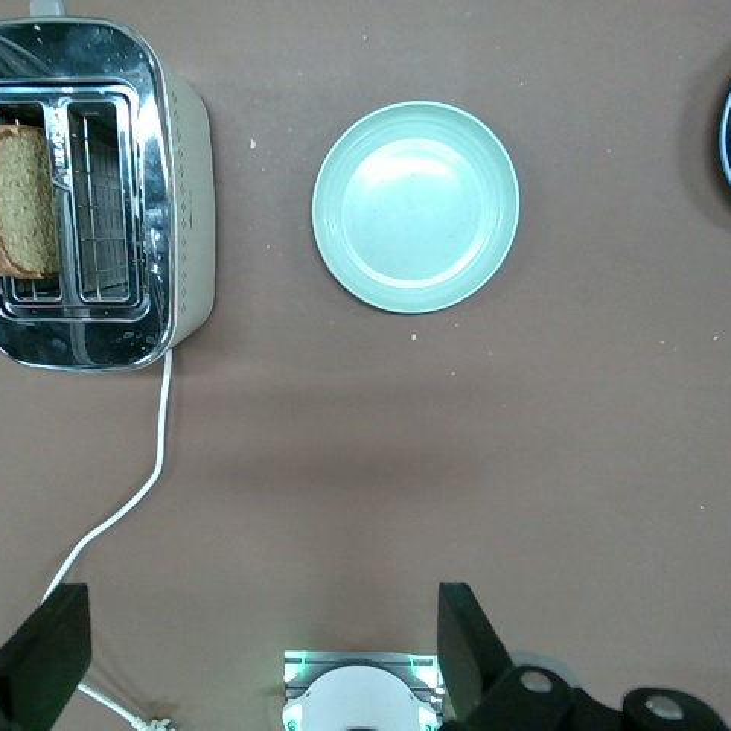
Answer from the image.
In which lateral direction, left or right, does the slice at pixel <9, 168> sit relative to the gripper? left
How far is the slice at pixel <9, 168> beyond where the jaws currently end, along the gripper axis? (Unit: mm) 250 mm
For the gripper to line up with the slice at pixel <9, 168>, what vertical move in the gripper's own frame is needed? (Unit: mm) up by 179 mm
